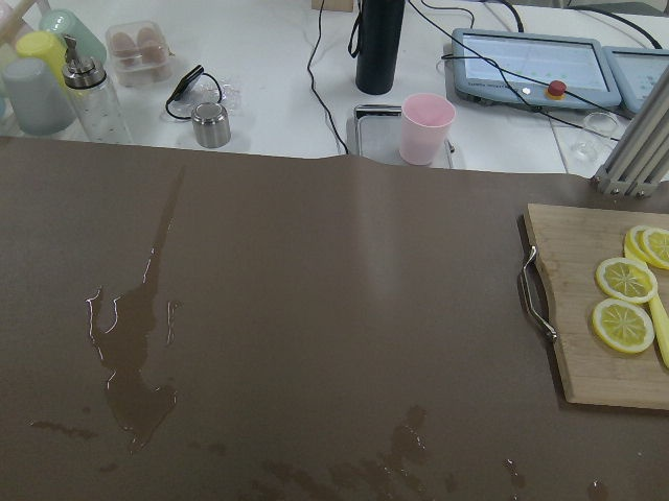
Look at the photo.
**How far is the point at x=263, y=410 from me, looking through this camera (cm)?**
43.6 cm

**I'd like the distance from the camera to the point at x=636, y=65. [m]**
0.946 m

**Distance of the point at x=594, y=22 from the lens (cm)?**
109.7 cm

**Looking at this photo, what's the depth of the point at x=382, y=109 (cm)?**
83.3 cm

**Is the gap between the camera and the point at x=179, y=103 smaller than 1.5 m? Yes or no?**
yes

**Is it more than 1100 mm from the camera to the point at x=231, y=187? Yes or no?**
no

